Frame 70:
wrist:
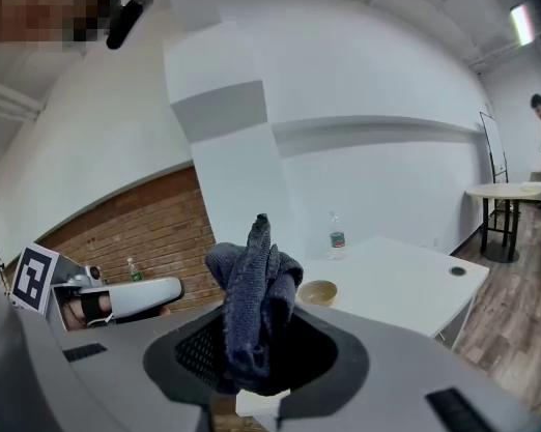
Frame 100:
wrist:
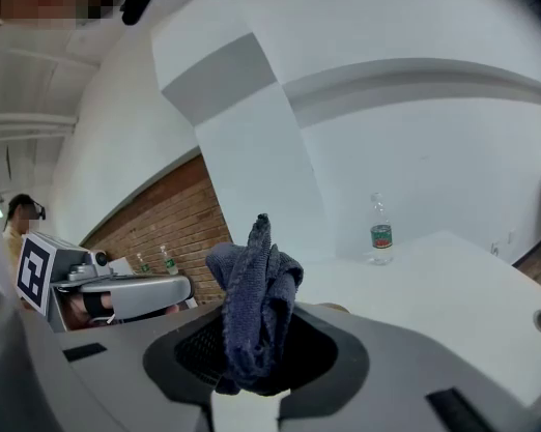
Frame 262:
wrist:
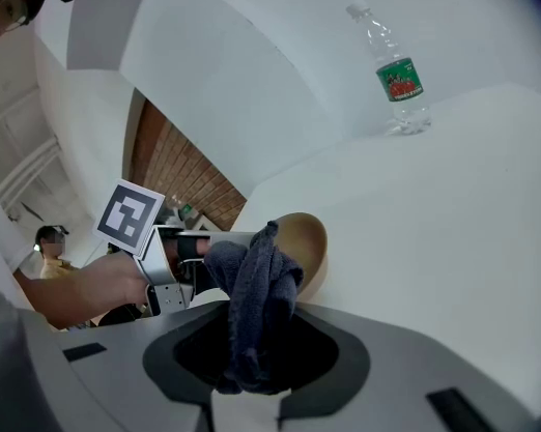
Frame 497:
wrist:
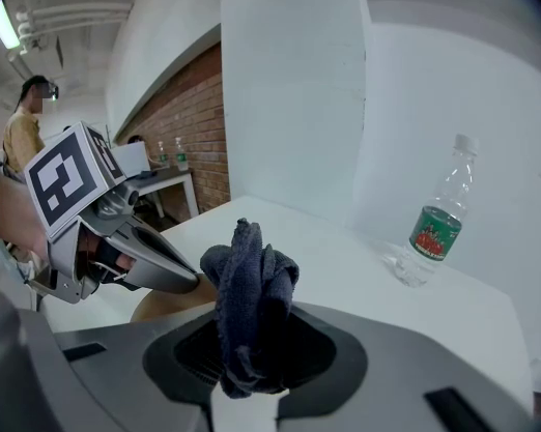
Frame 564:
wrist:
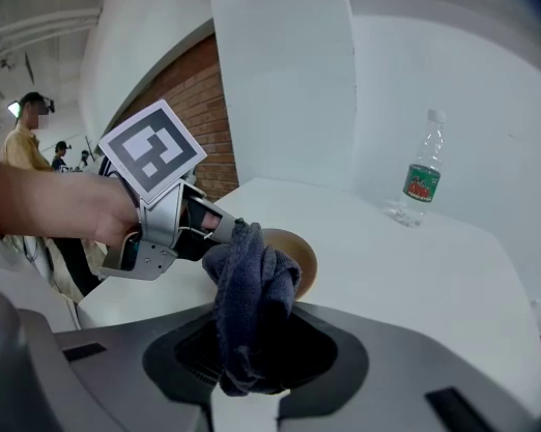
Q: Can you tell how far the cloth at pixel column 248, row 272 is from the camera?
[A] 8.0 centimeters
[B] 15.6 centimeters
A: A
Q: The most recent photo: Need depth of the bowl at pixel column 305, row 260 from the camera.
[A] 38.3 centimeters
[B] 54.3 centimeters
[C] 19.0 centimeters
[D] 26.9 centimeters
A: C
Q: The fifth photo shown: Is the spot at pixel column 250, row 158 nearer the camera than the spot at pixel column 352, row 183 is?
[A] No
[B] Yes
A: A
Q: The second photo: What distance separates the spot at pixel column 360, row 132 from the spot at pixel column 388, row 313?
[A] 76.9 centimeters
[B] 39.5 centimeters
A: A
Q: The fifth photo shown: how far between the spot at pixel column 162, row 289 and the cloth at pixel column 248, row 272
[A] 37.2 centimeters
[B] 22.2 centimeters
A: B
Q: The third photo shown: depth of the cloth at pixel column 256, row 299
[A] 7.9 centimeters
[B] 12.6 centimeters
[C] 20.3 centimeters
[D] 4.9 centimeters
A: A
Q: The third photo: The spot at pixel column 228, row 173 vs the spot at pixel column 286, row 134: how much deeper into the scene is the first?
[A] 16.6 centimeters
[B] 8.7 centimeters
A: A
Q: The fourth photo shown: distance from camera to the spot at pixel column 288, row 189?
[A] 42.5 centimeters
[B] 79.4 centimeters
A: A
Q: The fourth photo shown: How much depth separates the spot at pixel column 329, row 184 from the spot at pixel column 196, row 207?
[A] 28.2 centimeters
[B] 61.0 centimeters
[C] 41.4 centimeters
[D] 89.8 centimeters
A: D
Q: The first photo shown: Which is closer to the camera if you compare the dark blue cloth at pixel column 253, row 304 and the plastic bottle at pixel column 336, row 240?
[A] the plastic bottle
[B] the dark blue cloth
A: B
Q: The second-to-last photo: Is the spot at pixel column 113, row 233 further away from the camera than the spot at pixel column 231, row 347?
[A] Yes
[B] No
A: A
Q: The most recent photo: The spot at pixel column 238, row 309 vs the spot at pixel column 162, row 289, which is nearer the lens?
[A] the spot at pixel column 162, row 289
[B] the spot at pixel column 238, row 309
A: B
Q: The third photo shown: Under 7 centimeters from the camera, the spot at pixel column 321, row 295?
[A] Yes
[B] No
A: B
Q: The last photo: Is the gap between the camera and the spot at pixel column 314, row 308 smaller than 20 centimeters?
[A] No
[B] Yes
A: B
